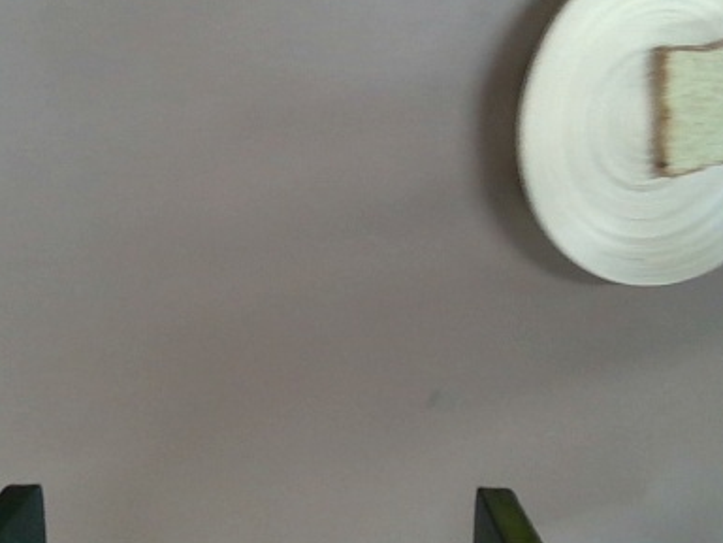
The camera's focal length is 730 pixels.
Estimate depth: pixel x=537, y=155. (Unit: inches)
25 inches
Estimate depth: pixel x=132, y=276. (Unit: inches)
23 inches
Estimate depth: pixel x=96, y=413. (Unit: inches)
24 inches
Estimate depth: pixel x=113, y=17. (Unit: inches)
21 inches
